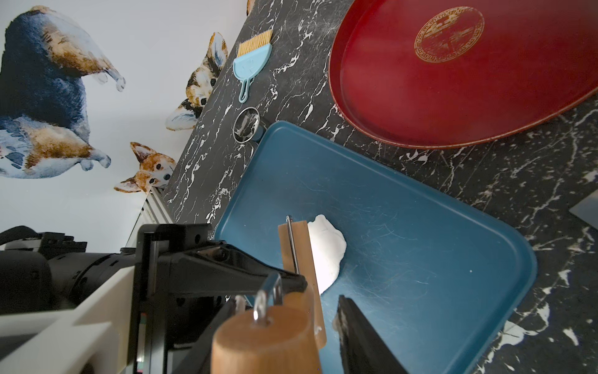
Estimate the distance that separates the dark blue rectangular plastic tray at <420, 259> and the surface at <245, 208>. Give it in cm. Round it. Spell it out.
twenty-nine centimetres
Can you see whether the surface at <245, 208> or the dark blue rectangular plastic tray at <420, 259> is farther from the camera?
the surface at <245, 208>
So how far away from us is the surface at <428, 57> in this picture (cm)? Round it. Spell it out.
twenty-eight centimetres
Checking: how far is the surface at <319, 221> from my camera right now (cm)? Round it. Spell it out.
thirty centimetres
How far would I have to move to get from the surface at <469, 64> to the surface at <231, 187> in a straight line (cm)? Round it. Spell it out.
forty-two centimetres
Which is the closer of the two, the surface at <469, 64> or the surface at <230, 175>?
the surface at <469, 64>
the surface at <406, 79> vs the surface at <231, 187>, which is further away
the surface at <231, 187>
